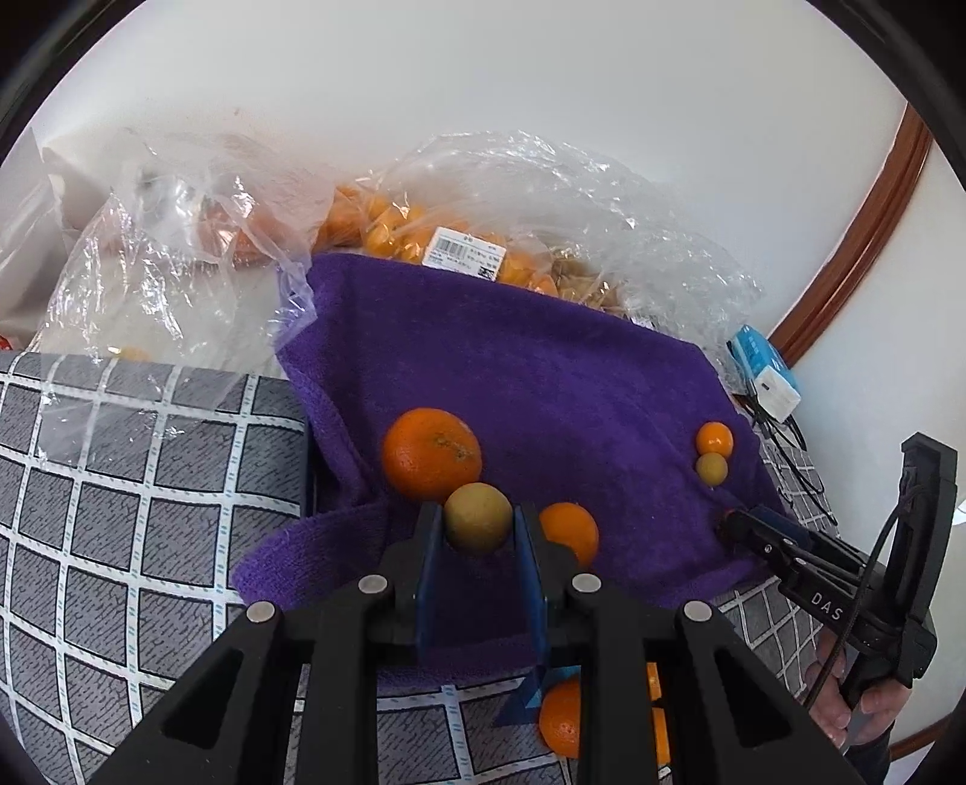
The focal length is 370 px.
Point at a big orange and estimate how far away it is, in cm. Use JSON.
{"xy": [432, 453], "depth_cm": 13.7}
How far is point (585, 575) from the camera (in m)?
0.079
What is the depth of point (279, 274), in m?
0.160
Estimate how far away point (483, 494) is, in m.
0.118
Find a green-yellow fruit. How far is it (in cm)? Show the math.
Pixel: (477, 517)
Edge pixels: (475, 482), (481, 552)
Apparent size = sqrt((481 - 475)**2 + (552 - 482)**2) = 70 px
Real size ~ 2.3 cm
Depth = focal length * real size / apparent size = 370 * 2.3 / 70 = 12.2 cm
